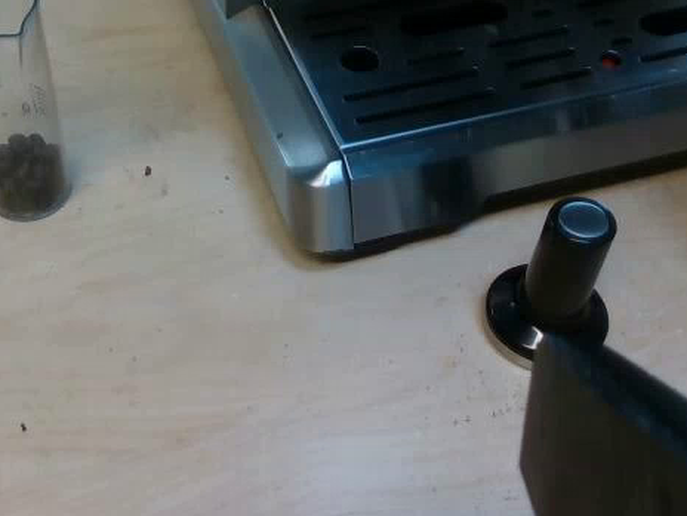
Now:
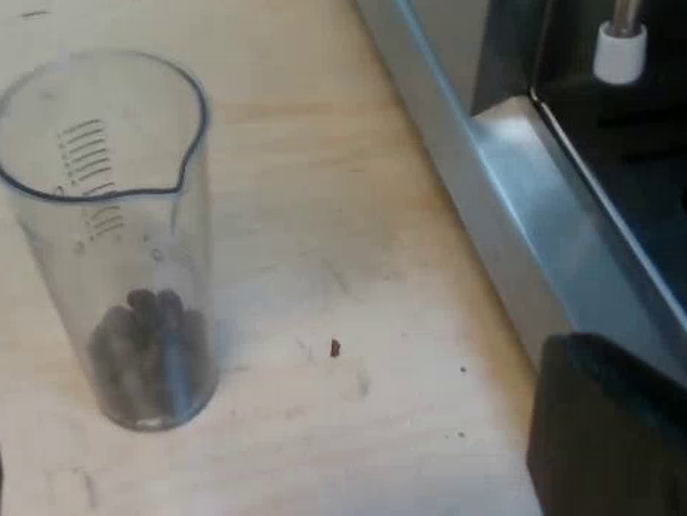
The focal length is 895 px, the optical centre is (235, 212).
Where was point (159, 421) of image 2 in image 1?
[31, 214]
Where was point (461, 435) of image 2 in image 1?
[221, 212]
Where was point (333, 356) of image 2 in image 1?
[146, 175]
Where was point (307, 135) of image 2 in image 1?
[137, 47]
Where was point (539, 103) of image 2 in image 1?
[268, 8]
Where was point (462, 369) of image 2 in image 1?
[226, 178]
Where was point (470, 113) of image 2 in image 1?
[226, 18]
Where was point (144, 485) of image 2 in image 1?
[22, 249]
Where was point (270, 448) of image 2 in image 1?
[103, 225]
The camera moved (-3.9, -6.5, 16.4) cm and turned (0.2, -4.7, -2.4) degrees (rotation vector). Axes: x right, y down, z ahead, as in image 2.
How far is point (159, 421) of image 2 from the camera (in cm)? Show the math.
Same point in image 1: (31, 214)
Lens distortion: small
With the camera's turn undone = (31, 214) rotated by (-0.2, 4.7, 2.4) degrees = (107, 210)
Disparity in y = 210 - 421 = -211 px
Pixels from centre = 210 - 212 = -2 px
Depth = (focal length * move down - pixels from centre * move ahead) / disparity = (895 * (-6.5) - (-2) * 16.4) / (-211) = (-5817.5 - (-32.8)) / (-211) = -5784.7 / (-211) = 27.4 cm
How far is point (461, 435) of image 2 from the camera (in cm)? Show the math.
Same point in image 1: (221, 212)
Lens distortion: small
With the camera's turn undone = (221, 212) rotated by (-0.2, 4.7, 2.4) degrees = (294, 216)
Disparity in y = 216 - 435 = -219 px
Pixels from centre = 216 - 212 = 4 px
Depth = (focal length * move down - pixels from centre * move ahead) / disparity = (895 * (-6.5) - 4 * 16.4) / (-219) = (-5817.5 - 65.6) / (-219) = -5883.1 / (-219) = 26.9 cm
